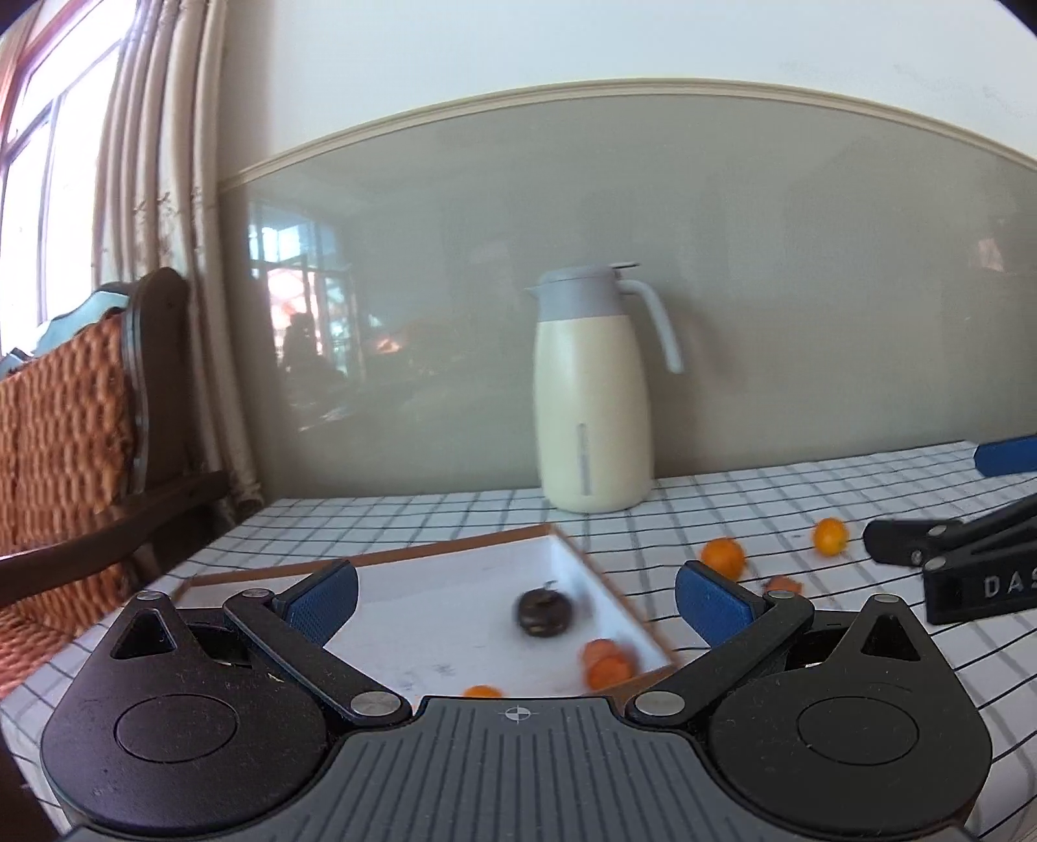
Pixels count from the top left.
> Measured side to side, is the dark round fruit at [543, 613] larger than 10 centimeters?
No.
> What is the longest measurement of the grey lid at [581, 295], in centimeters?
9.1 centimeters.
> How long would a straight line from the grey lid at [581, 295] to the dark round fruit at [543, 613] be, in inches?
13.1 inches.
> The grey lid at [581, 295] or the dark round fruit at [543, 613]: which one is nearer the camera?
The dark round fruit.
